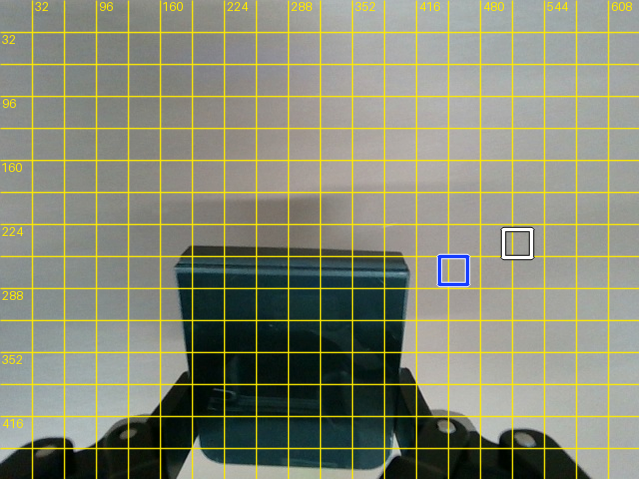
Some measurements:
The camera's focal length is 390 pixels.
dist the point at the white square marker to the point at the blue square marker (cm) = 3.7
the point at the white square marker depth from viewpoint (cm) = 20.8
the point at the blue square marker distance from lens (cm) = 21.4
